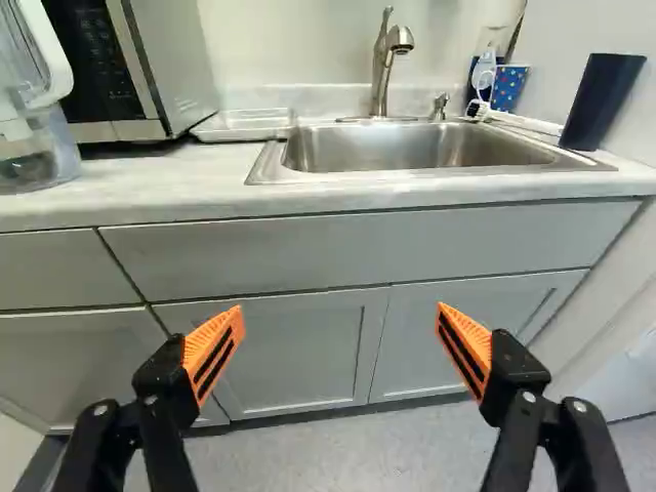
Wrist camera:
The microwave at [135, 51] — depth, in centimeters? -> 37.3 cm
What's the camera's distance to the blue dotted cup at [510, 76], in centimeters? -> 66.5 cm
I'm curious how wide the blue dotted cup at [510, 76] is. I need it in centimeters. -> 7.6 cm
